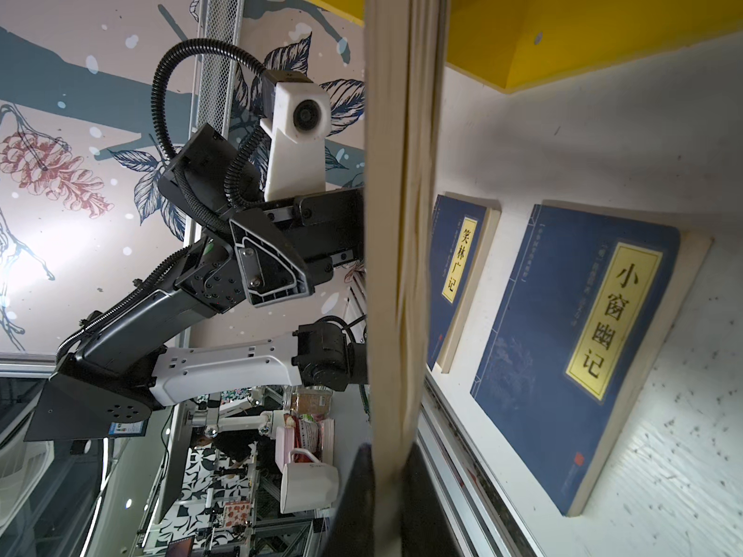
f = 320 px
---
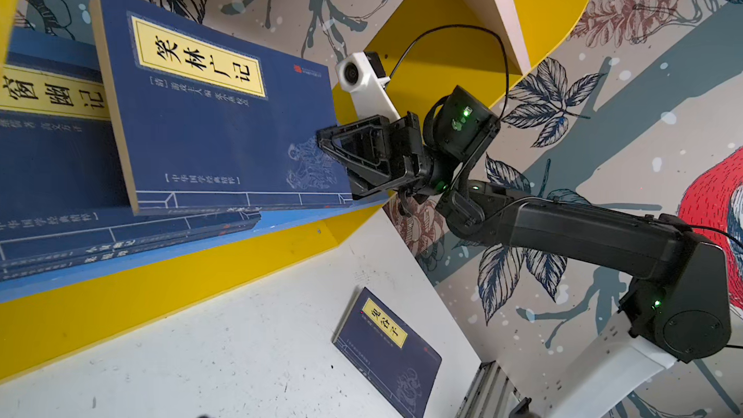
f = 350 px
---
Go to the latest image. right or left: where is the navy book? left
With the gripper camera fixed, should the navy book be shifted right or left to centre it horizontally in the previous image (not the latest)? left
